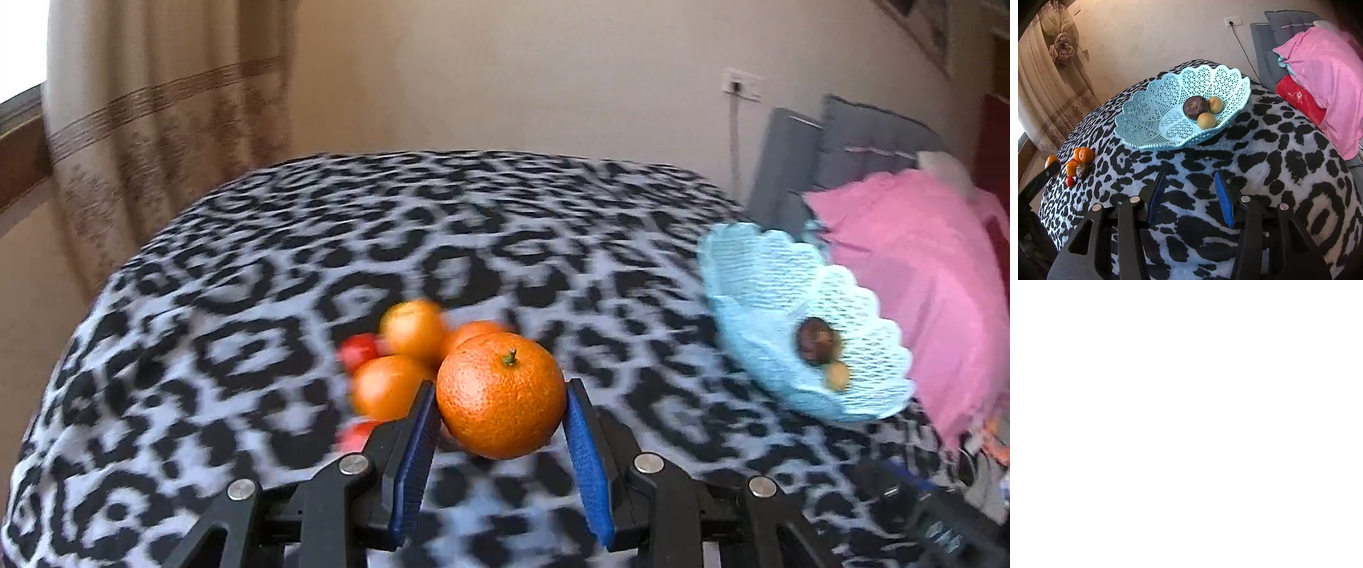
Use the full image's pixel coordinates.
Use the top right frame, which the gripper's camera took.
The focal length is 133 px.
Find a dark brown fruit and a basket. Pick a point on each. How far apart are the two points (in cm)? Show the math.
Dark brown fruit: at (1195, 107), depth: about 19.6 cm
Basket: at (1147, 101), depth: about 25.7 cm
Difference in the image plane: about 10.1 cm
Depth difference = 25.7 - 19.6 = 6.1 cm
Distance = sqrt(difference in the image plane^2 + depth difference^2) = sqrt(10.1^2 + 6.1^2) = 11.8 cm
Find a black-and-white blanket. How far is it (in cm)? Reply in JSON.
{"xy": [1255, 151], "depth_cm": 14.4}
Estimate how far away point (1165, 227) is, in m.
0.12
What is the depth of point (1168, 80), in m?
0.27
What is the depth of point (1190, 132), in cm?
20.0
